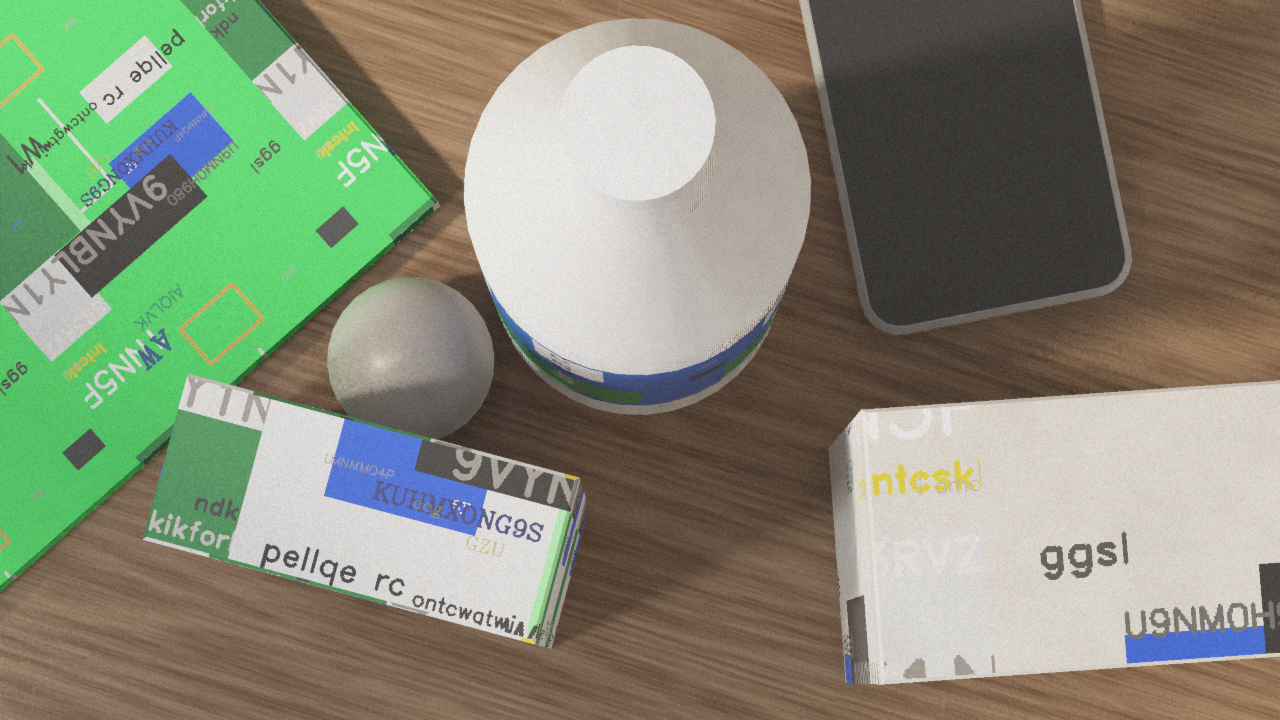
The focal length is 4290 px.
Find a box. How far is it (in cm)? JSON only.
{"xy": [368, 511], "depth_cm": 94.2}
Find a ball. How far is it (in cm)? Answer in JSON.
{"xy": [411, 357], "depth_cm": 107.9}
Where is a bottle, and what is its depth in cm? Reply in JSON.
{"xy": [637, 212], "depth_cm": 84.8}
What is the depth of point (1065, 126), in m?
1.118
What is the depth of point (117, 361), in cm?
110.9
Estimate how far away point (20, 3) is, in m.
1.116
